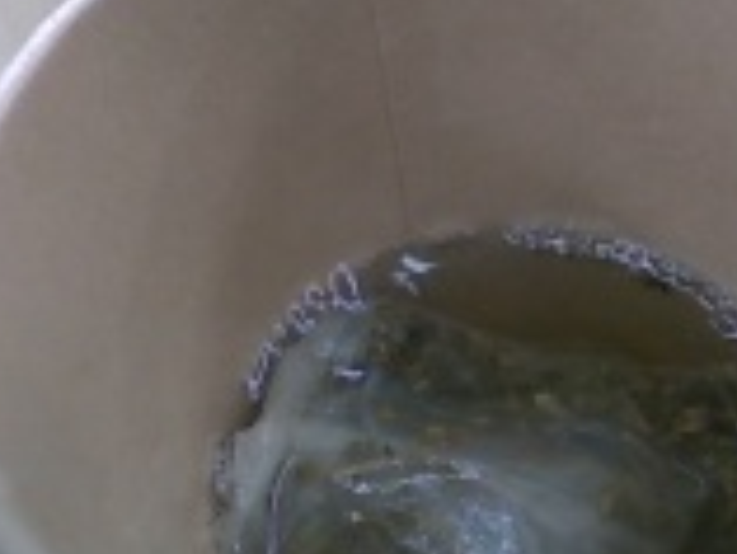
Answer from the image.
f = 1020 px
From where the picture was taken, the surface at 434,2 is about 120mm away.
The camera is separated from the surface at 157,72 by 102mm.
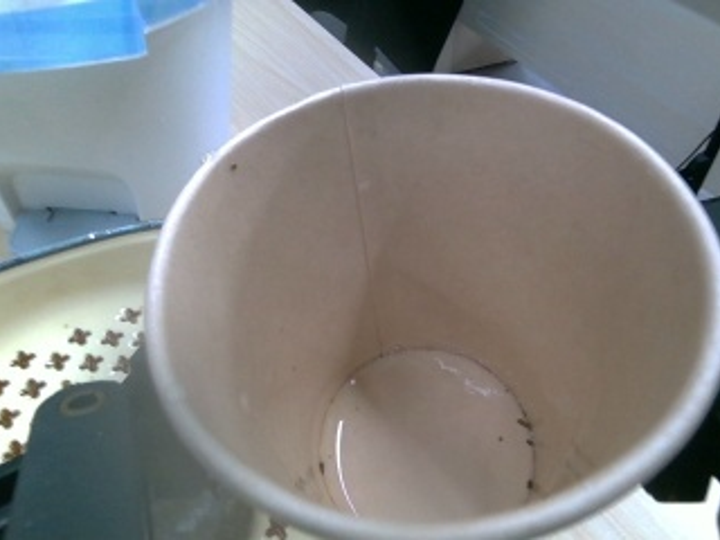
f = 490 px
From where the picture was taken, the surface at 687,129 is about 1311mm away.
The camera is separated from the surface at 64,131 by 252mm.
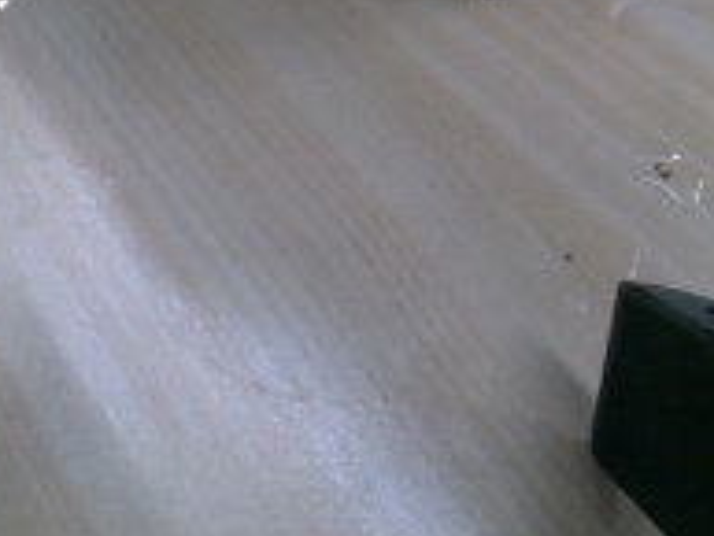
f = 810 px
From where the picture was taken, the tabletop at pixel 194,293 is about 110mm away.
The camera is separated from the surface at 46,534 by 91mm.
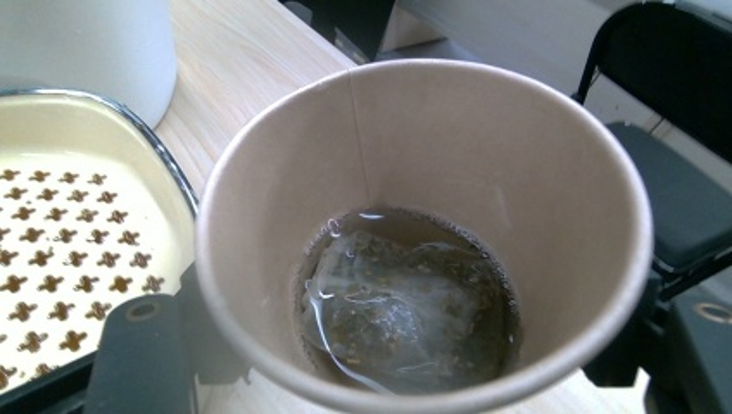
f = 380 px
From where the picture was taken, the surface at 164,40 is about 324mm away.
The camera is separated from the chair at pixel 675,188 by 842mm.
